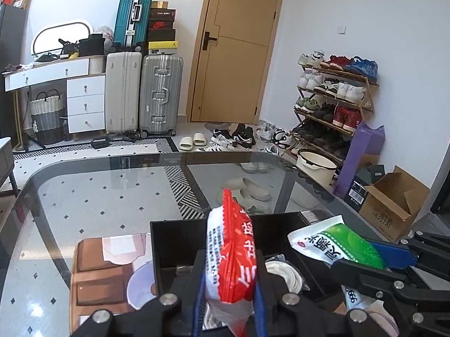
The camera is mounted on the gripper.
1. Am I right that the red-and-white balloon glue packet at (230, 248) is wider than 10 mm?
Yep.
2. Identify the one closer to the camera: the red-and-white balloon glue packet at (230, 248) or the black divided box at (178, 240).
The red-and-white balloon glue packet.
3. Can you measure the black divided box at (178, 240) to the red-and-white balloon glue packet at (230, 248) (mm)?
135 mm.
